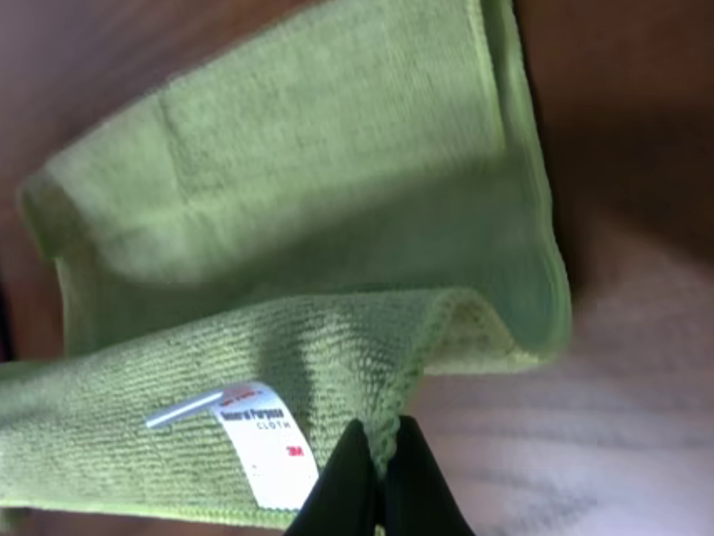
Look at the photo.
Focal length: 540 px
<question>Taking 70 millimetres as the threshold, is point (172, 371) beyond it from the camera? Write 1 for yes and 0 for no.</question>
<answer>1</answer>
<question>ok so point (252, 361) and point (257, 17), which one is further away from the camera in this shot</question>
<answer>Point (257, 17).</answer>
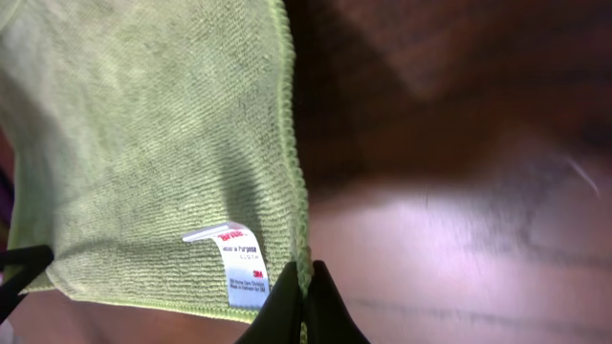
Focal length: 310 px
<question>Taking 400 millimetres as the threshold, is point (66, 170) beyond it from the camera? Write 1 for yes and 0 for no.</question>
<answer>0</answer>
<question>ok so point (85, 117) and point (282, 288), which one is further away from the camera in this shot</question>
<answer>Point (85, 117).</answer>
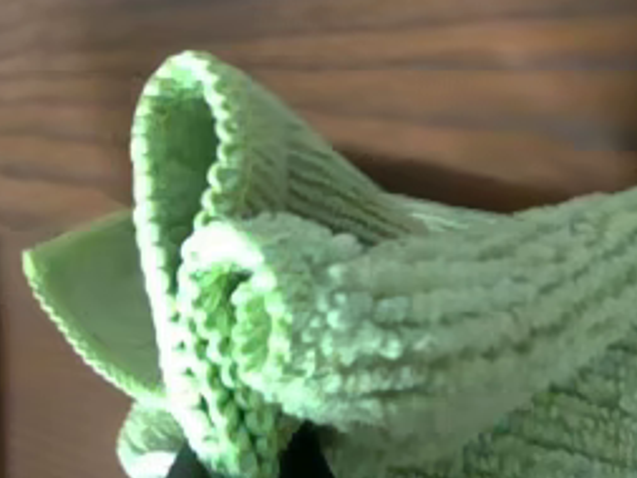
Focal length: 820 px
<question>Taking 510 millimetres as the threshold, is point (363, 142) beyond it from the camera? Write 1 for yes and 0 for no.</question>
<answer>0</answer>
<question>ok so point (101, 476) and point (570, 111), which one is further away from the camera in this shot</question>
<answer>Point (101, 476).</answer>
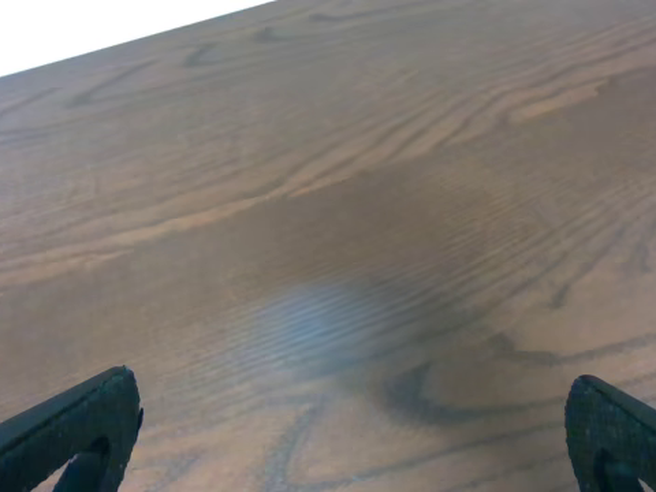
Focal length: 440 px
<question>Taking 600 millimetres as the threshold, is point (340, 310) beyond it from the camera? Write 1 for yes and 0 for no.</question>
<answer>0</answer>
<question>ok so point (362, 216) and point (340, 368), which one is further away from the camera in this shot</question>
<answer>Point (362, 216).</answer>
